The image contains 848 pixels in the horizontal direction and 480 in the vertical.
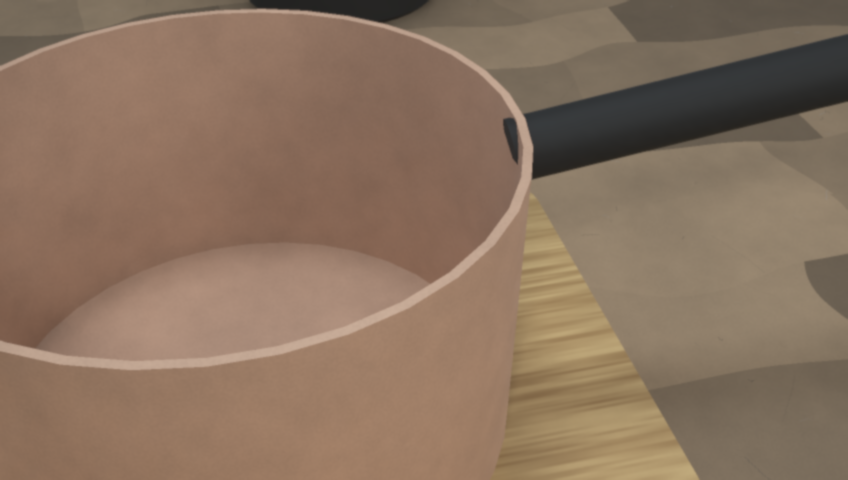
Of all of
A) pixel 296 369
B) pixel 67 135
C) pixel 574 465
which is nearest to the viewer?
pixel 296 369

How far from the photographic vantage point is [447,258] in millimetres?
415

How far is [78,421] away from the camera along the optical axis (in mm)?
249

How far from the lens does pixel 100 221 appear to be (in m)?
0.414

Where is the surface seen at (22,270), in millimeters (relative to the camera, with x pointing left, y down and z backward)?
(155, 12, -386)

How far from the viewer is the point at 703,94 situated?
12.67 inches

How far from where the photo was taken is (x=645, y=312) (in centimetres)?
42.4

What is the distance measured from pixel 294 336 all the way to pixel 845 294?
0.237 metres

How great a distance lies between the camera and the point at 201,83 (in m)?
0.406

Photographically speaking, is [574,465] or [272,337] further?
[272,337]

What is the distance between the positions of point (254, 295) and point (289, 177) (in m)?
0.053

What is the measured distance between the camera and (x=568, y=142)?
322 millimetres

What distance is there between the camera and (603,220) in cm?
47.6

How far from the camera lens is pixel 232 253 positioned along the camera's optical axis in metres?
0.450

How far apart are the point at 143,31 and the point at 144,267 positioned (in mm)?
108

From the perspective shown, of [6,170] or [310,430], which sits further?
[6,170]

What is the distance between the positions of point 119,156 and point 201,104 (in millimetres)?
39

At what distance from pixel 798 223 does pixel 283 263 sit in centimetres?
24.2

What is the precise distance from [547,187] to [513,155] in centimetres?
17.2

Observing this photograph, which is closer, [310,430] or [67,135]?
[310,430]

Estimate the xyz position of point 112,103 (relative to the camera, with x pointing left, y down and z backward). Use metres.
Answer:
(0.122, -0.054, -0.394)

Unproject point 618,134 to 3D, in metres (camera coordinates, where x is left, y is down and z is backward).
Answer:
(-0.063, -0.034, -0.323)

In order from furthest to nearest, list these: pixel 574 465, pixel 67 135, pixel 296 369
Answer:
pixel 67 135 → pixel 574 465 → pixel 296 369
